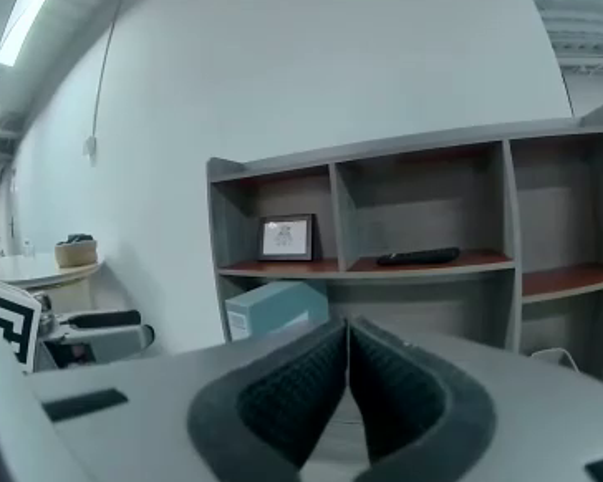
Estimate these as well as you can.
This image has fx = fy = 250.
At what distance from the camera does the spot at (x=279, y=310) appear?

17.6 in

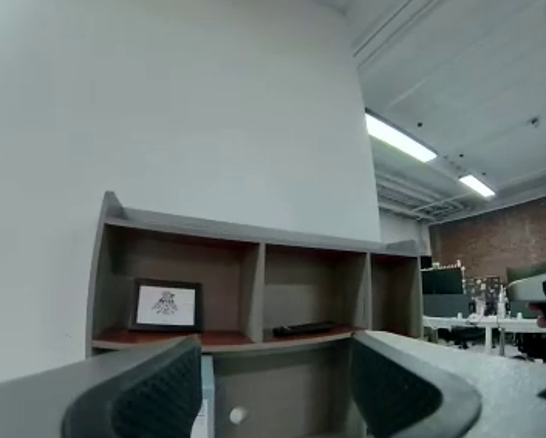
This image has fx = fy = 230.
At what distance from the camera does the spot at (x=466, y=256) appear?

155.1 in

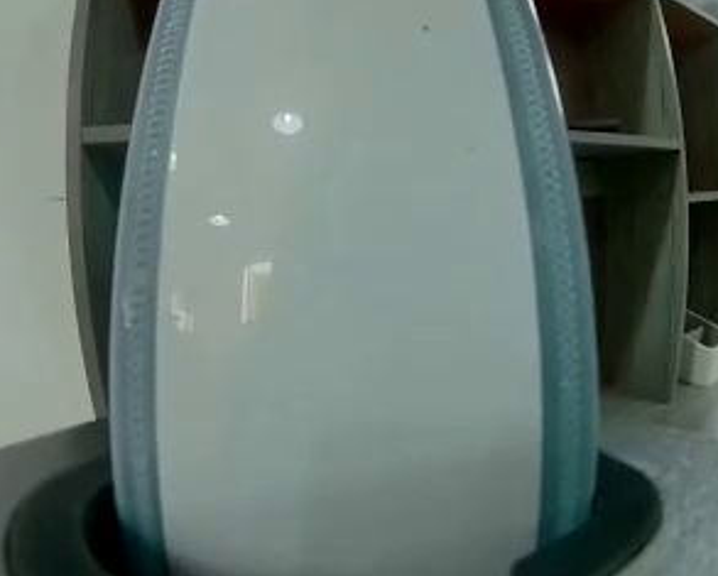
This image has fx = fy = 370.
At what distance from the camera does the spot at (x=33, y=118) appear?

11.1 in

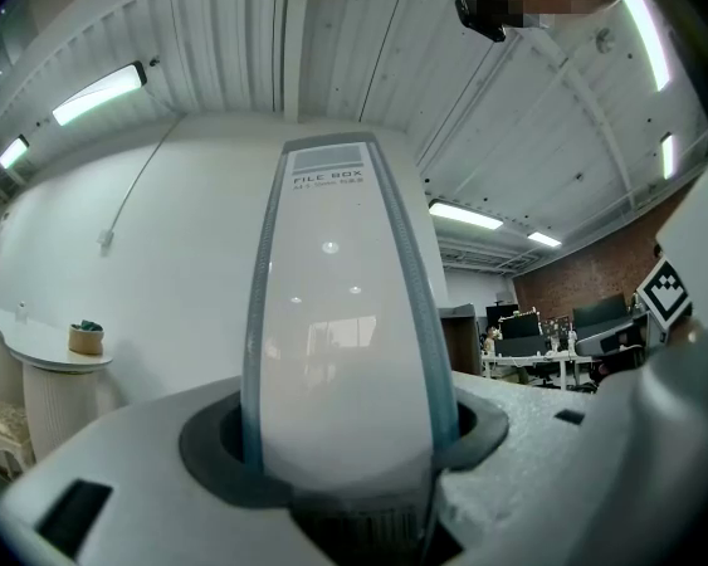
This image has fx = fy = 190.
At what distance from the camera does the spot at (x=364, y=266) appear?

3.4 in

